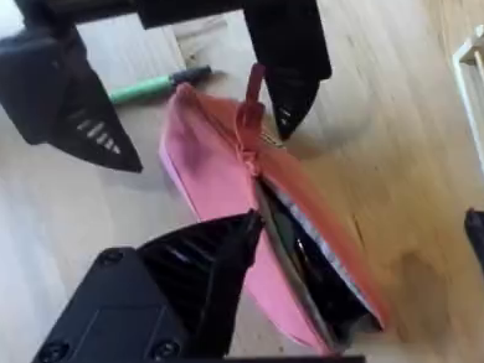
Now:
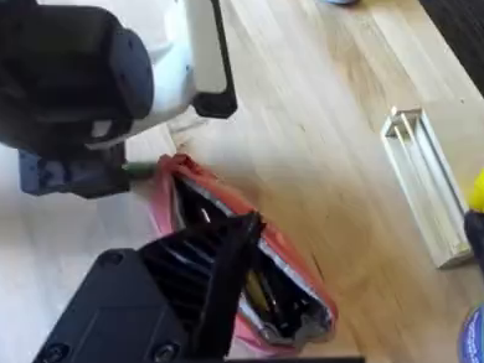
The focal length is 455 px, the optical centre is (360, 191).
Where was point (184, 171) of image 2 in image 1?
[191, 107]
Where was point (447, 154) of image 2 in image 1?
out of view
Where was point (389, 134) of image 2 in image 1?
[465, 59]
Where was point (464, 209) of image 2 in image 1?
out of view
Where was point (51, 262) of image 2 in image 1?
[29, 204]
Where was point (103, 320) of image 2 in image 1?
on the gripper
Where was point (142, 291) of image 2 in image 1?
on the gripper
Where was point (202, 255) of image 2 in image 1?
on the gripper
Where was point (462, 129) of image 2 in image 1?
out of view
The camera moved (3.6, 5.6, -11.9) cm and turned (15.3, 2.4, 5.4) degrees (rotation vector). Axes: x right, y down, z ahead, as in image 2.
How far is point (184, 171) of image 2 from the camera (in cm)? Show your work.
In image 1: (191, 107)
Lens distortion: small
Without the rotation = (191, 107) rotated by (-15.3, -2.4, -5.4) degrees = (169, 246)
Disparity in y = 246 − 171 = 75 px
Pixels from centre = 246 − 191 = 55 px
Depth = (focal length × move down − pixels from centre × move ahead) / disparity = (455 × 5.6 − 55 × (-11.9)) / 75 = (2548 − (-654.5)) / 75 = 3202.5 / 75 = 42.7 cm
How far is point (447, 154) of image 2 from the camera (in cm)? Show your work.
In image 1: out of view, so can't triangulate
Estimated depth ≈ 51.6 cm
